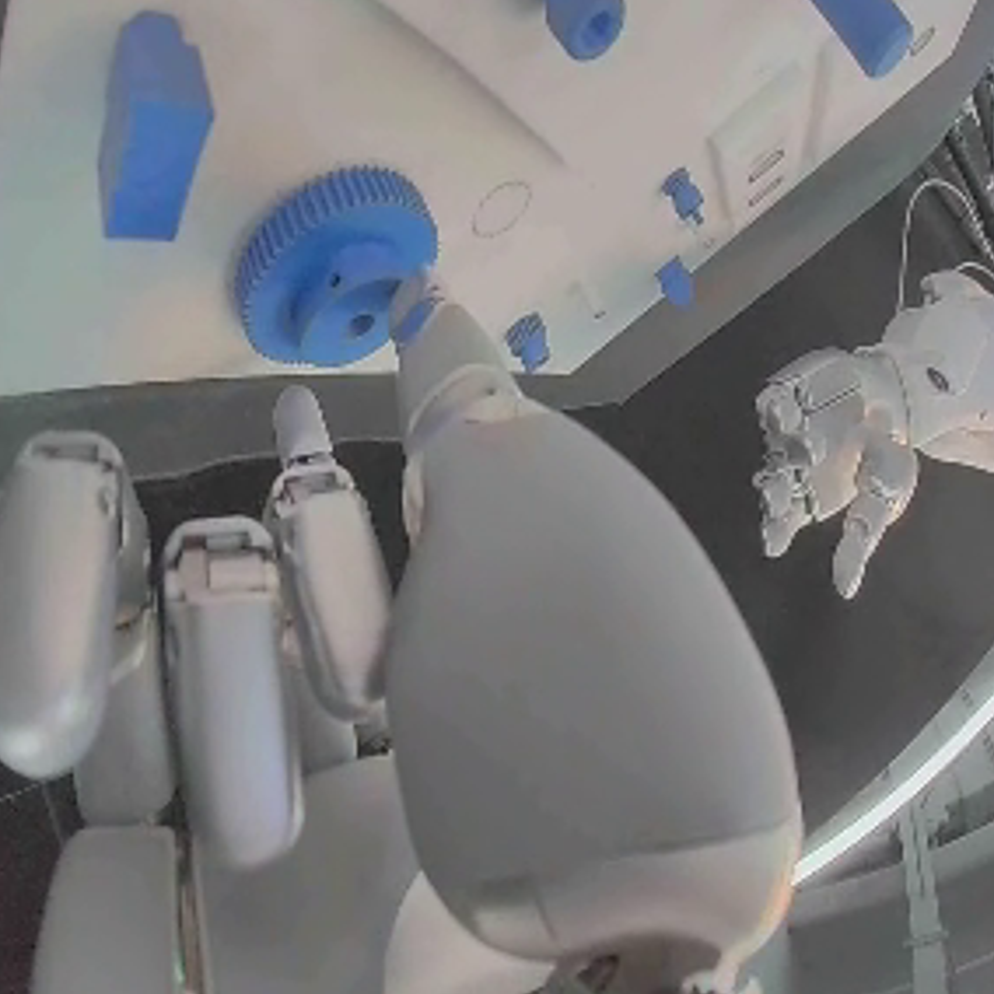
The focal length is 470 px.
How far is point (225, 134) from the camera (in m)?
0.082
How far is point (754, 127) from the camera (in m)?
0.158
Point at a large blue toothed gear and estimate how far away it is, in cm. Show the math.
Position in the image: (320, 278)
Edge pixels: (275, 358), (388, 172)
Size in pixels = sqrt((388 - 275)**2 + (358 - 172)**2) = 218 px
Actual size ~ 5.2 cm
Depth = focal length * actual size / size in pixels = 470 * 5.2 / 218 = 11.2 cm
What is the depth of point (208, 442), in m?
0.197
